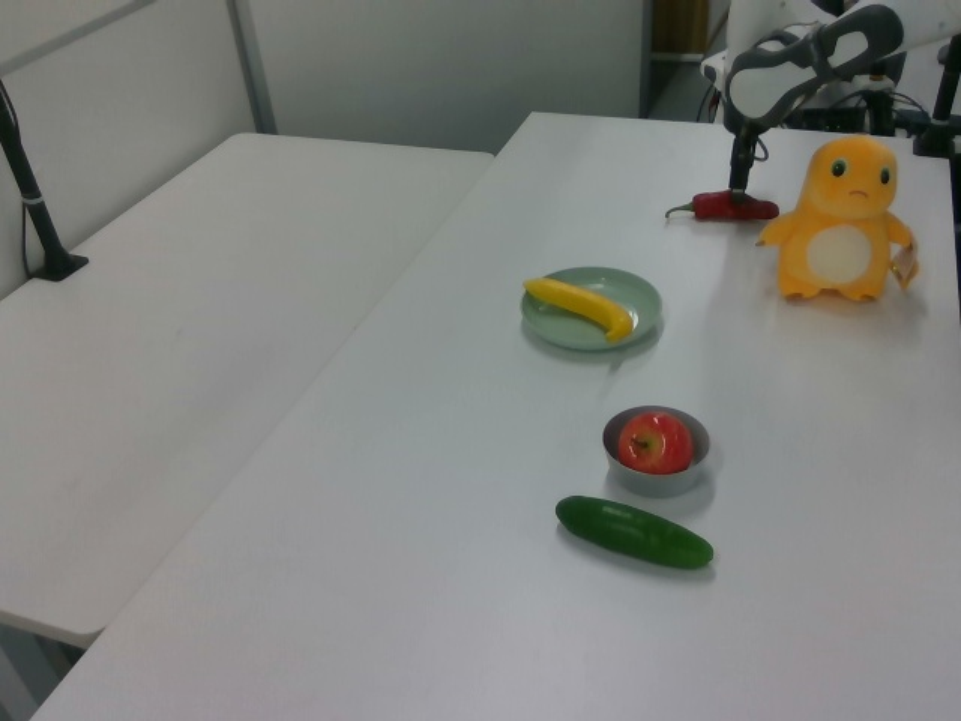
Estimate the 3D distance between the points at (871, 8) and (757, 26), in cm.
22.1
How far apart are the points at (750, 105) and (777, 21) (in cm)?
13.2
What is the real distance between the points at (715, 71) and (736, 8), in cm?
13.0
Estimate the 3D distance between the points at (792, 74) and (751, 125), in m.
0.233
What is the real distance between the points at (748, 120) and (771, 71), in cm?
21.0
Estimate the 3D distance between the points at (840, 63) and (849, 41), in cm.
3.0
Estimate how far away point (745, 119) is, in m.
1.373
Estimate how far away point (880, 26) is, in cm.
103.9
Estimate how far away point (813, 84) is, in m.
1.137
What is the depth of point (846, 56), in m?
1.084
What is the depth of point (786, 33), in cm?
121.2
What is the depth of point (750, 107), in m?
1.211
